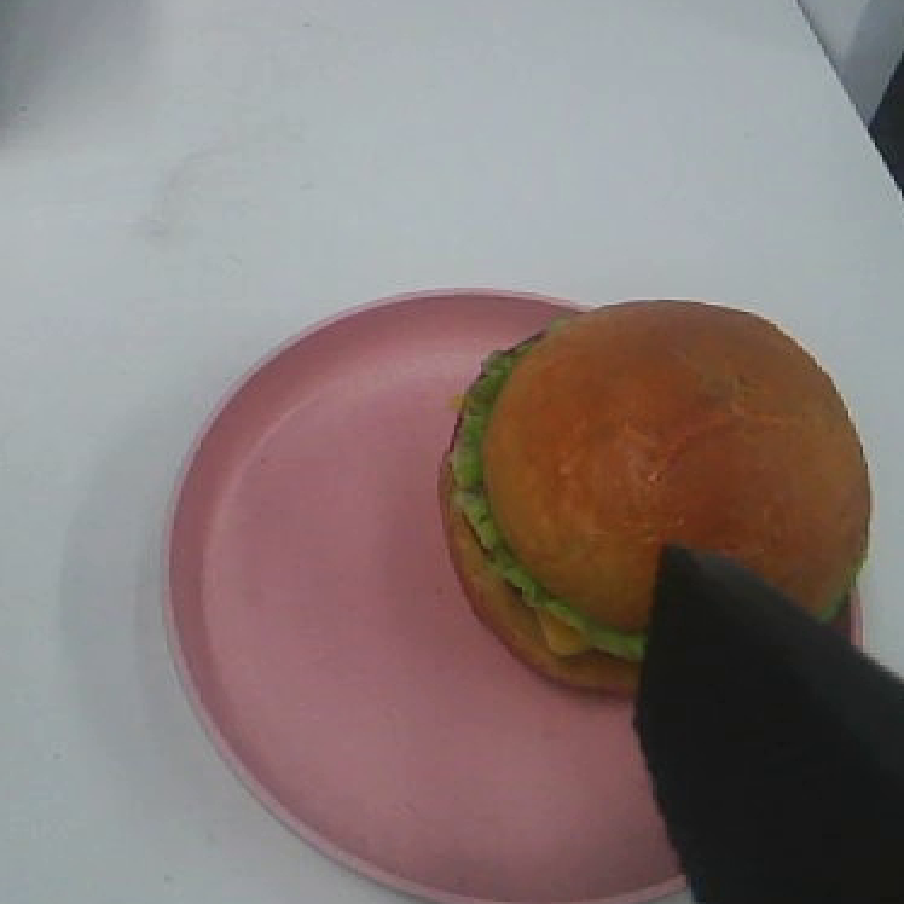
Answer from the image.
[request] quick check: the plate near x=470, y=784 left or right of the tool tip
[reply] Looks like right.
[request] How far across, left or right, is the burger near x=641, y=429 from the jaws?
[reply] 9.2 centimeters right.
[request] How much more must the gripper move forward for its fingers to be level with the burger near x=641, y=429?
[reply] 18.0 centimeters from the fingertips.
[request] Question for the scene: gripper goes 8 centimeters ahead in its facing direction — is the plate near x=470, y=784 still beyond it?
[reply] yes
